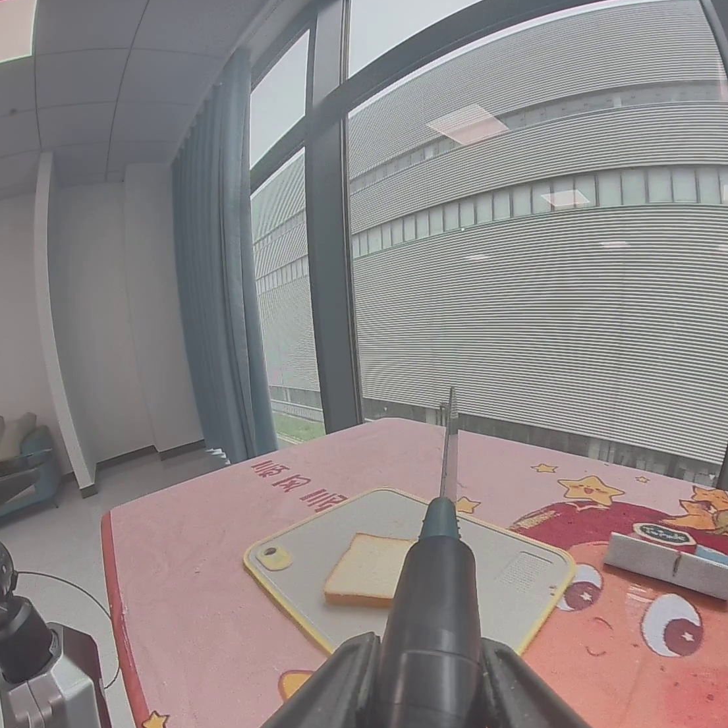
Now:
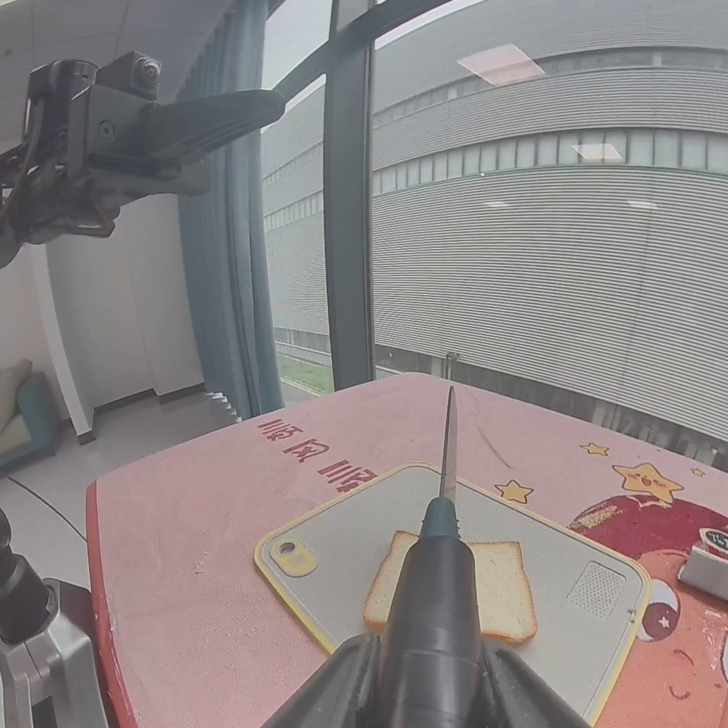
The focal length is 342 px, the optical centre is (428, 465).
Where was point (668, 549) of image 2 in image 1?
[599, 541]
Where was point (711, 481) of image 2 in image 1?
[655, 485]
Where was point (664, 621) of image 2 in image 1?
[585, 595]
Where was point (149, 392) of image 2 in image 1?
[150, 448]
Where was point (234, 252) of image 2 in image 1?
[231, 314]
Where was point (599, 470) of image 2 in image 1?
[544, 484]
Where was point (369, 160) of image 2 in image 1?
[348, 224]
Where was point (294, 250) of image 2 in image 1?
[286, 311]
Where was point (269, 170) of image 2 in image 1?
[258, 236]
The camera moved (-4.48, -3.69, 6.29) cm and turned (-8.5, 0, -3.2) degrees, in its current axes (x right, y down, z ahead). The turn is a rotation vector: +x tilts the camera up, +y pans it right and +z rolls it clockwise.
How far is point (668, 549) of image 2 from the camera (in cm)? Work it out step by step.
Same point in image 1: (599, 541)
Lens distortion: too large to triangulate
Depth by eye ≈ 25.9 cm
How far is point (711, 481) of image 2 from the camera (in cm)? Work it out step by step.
Same point in image 1: (655, 485)
Lens distortion: too large to triangulate
Depth by eye ≈ 35.6 cm
